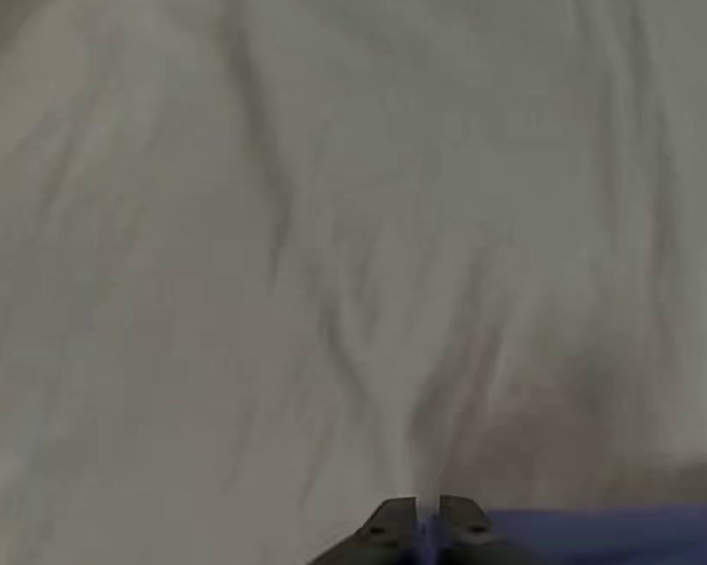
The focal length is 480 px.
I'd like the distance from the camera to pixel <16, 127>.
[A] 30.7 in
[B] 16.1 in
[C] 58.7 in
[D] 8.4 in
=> D
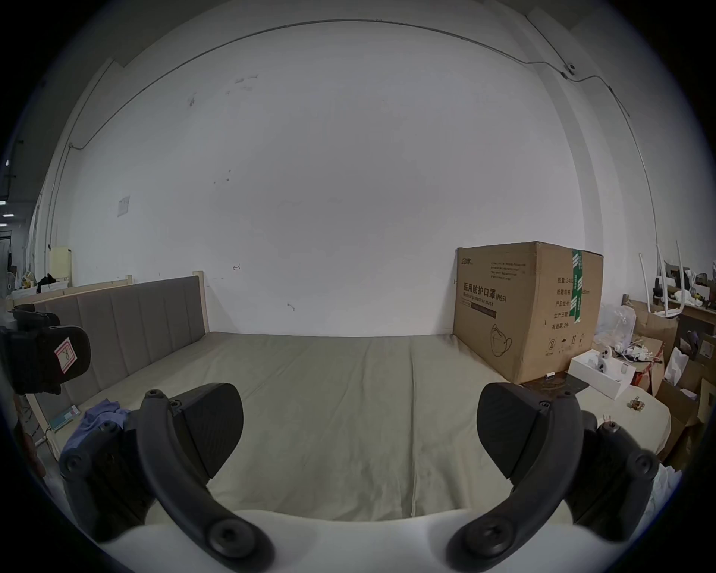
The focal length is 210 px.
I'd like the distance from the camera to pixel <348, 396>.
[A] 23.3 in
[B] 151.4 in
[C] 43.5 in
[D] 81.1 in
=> A
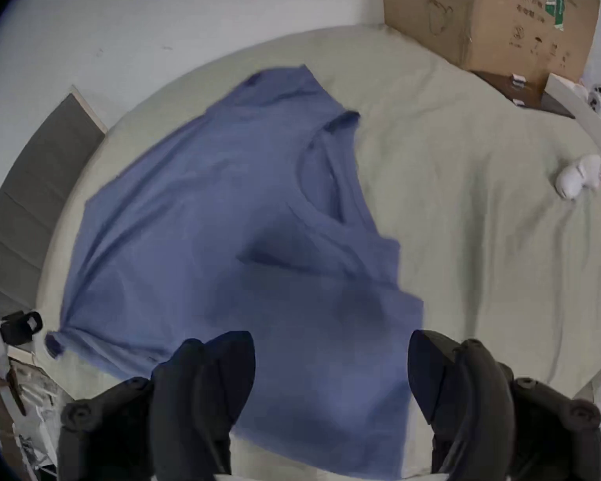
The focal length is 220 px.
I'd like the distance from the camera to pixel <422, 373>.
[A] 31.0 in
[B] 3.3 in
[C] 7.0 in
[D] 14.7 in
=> B
